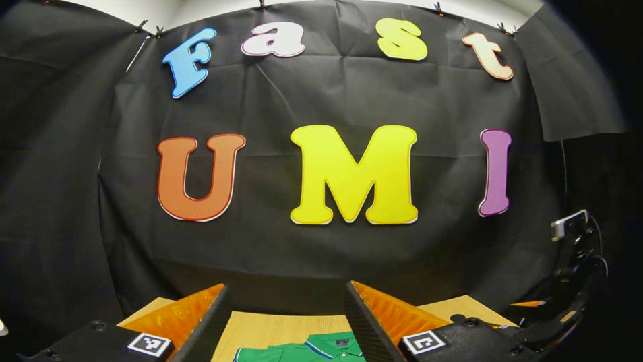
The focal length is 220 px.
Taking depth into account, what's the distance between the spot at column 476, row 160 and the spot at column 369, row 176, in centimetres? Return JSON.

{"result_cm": 39.6}

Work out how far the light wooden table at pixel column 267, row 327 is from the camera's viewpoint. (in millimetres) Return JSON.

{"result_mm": 446}

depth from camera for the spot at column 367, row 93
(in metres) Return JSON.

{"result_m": 0.579}

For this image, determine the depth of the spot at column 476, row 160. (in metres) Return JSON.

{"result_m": 0.579}

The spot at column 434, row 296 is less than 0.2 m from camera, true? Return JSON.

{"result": false}

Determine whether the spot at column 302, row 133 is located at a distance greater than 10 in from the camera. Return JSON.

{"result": true}

